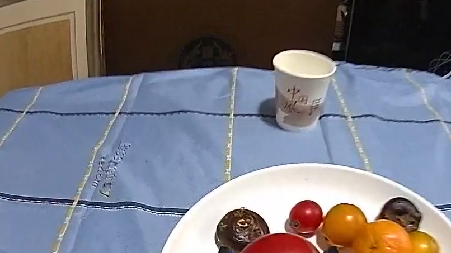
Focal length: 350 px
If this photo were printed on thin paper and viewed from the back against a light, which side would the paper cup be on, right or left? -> Left
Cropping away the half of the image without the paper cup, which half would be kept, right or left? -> Right
